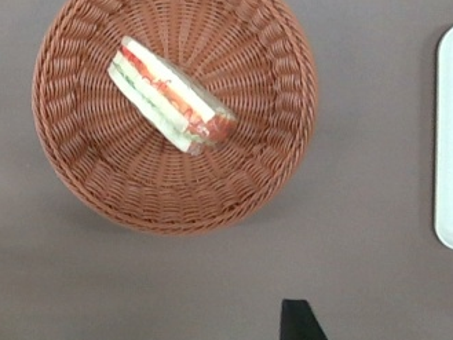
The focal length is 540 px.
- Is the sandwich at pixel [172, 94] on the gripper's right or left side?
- right
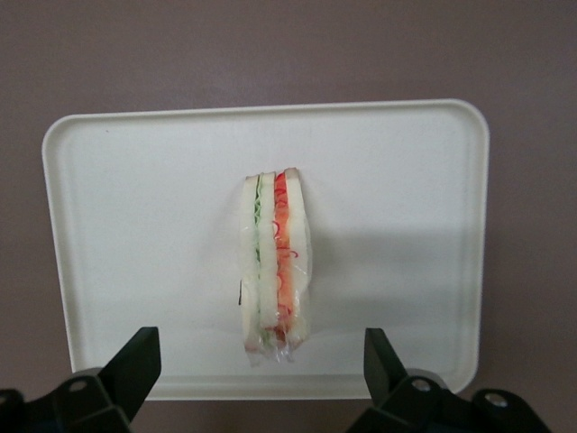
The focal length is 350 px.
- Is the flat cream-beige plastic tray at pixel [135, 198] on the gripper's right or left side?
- left
